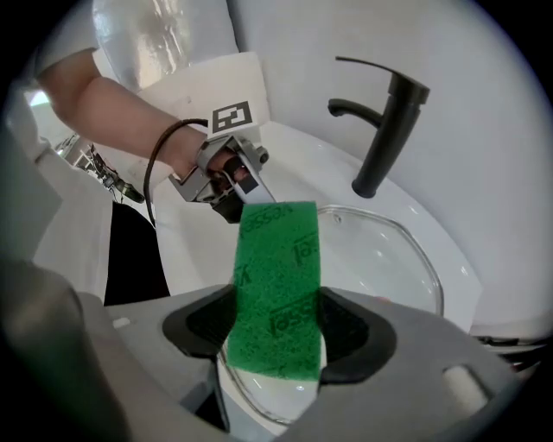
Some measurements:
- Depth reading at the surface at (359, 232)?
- Approximately 176 millimetres.
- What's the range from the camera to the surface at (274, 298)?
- Approximately 92 millimetres.
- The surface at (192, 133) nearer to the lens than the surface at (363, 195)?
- Yes.
